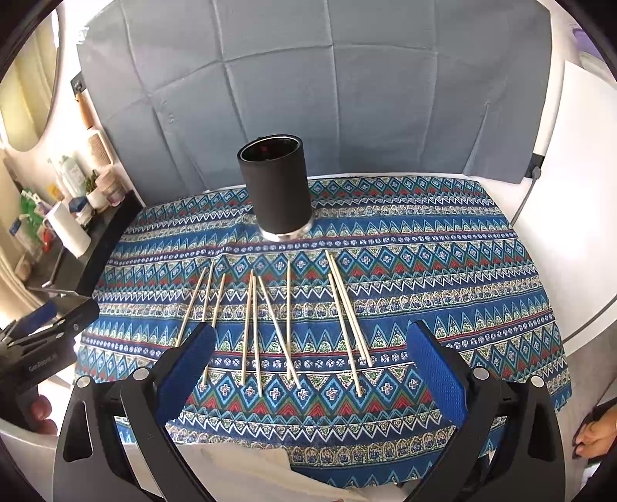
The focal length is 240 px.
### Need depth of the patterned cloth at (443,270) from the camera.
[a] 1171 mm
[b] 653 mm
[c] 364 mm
[c]

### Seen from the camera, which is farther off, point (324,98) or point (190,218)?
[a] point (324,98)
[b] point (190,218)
[b]

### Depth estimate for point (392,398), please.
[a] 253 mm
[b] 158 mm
[a]

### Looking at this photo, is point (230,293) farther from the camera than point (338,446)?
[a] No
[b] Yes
[b]

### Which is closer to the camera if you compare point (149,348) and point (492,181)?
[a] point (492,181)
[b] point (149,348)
[b]

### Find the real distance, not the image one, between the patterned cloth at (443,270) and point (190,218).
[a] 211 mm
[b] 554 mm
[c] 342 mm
[b]

